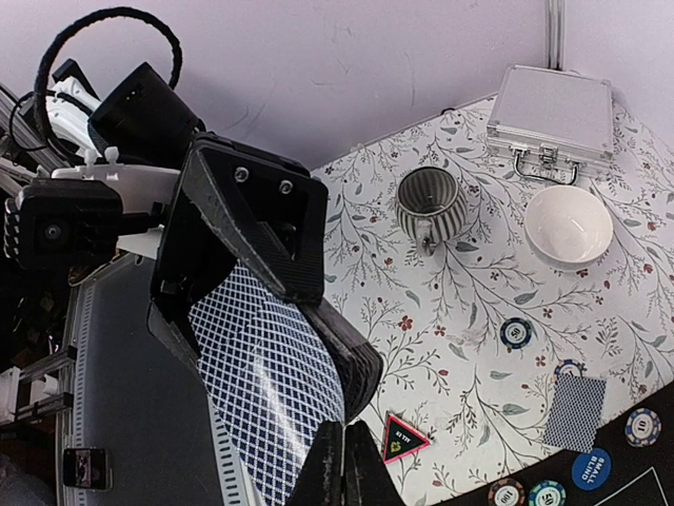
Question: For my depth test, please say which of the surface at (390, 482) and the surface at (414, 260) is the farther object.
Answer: the surface at (414, 260)

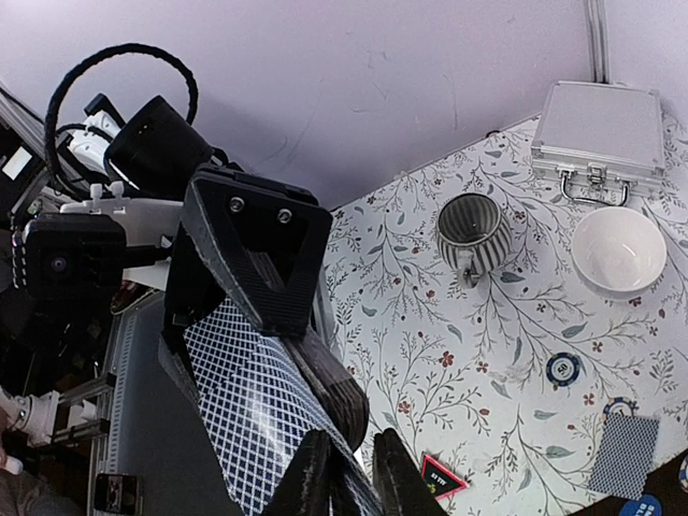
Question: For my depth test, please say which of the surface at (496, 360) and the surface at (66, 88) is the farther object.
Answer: the surface at (496, 360)

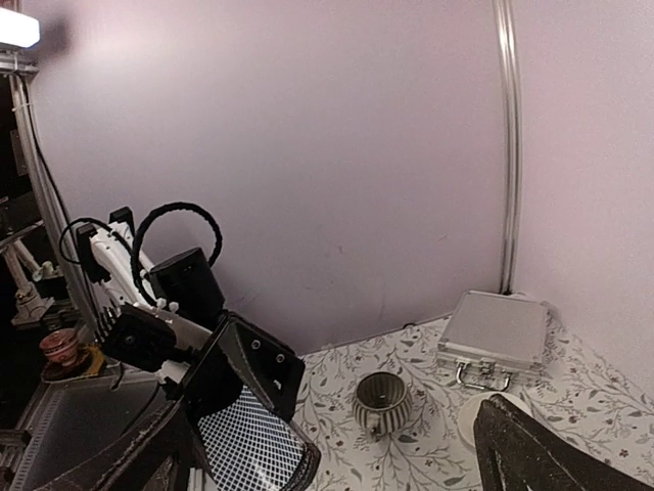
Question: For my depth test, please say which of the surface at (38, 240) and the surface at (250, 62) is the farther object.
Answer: the surface at (38, 240)

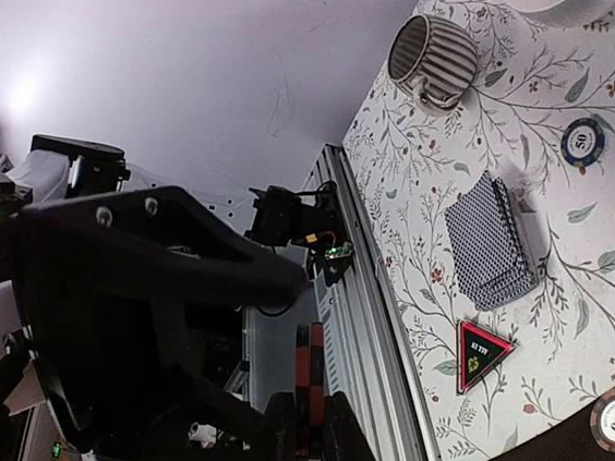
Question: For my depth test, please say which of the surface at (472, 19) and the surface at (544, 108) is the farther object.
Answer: the surface at (472, 19)

